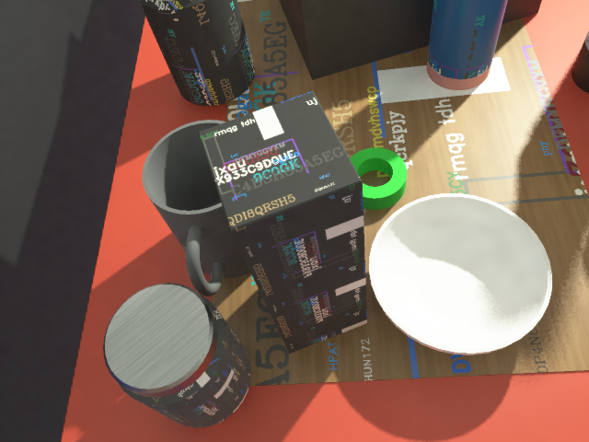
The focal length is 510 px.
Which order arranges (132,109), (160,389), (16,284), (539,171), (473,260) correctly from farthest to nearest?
(16,284)
(132,109)
(539,171)
(473,260)
(160,389)

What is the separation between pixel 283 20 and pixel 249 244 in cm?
44.1

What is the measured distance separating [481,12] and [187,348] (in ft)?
1.210

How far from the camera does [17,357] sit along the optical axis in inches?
28.51

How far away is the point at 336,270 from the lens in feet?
1.024

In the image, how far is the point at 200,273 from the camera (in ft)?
1.207

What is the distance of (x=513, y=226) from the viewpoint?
401 millimetres

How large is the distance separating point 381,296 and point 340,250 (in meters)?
0.111

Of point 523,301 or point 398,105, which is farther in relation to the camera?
point 398,105

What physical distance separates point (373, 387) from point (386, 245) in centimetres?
11.1

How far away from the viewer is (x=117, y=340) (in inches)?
12.44

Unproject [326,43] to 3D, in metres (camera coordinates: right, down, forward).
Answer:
(0.032, -0.181, 0.523)

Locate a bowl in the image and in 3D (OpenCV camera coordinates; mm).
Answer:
(460, 273), at (135, 43, 417)

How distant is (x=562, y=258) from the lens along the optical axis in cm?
41.7

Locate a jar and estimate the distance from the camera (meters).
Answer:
[177, 355], 0.306 meters

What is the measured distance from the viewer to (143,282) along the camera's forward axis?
0.459 metres

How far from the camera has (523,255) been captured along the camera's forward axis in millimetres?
398

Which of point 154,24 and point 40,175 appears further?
point 40,175

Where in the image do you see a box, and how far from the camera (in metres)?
[294,215], 0.248 metres

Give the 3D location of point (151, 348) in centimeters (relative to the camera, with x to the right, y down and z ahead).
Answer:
(-8.7, 7.7, 31.0)
